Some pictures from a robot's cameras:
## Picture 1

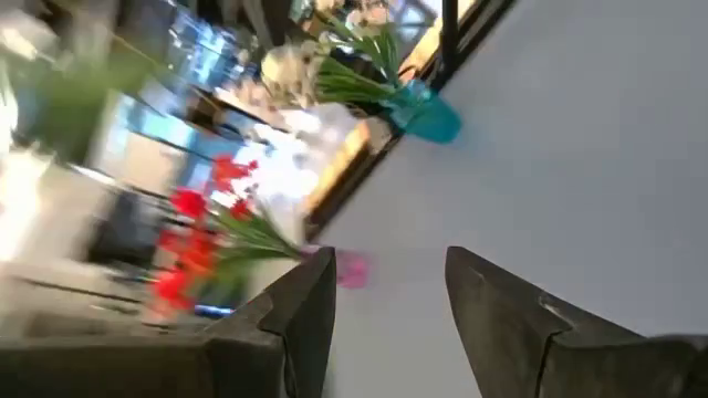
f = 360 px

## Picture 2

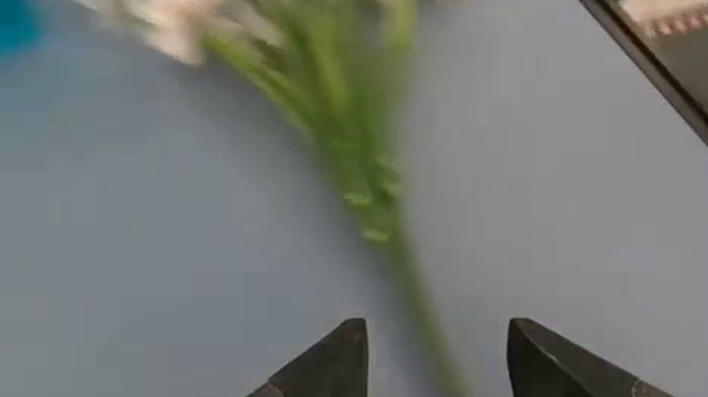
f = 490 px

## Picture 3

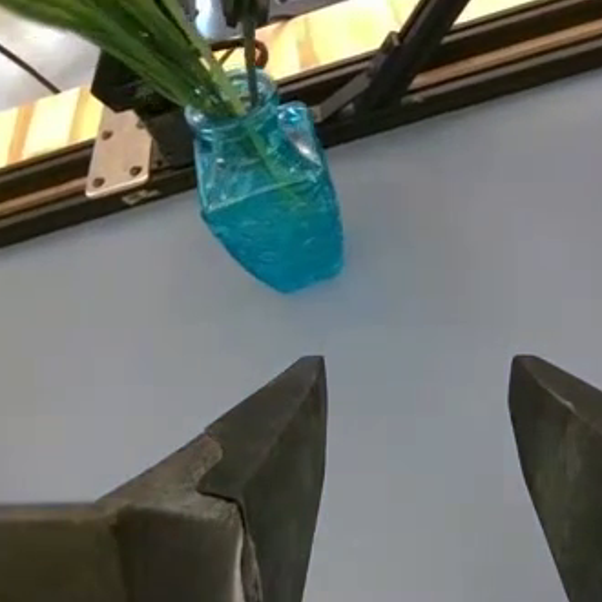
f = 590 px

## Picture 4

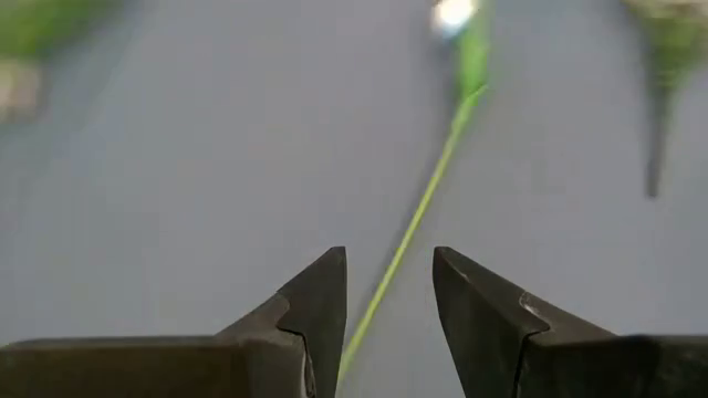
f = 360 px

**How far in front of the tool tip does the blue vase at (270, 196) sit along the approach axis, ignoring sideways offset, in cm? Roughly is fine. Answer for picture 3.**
19 cm

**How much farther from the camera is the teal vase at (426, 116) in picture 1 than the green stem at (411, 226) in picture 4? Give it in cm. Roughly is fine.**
28 cm

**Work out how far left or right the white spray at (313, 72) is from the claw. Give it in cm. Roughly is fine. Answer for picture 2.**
left: 4 cm

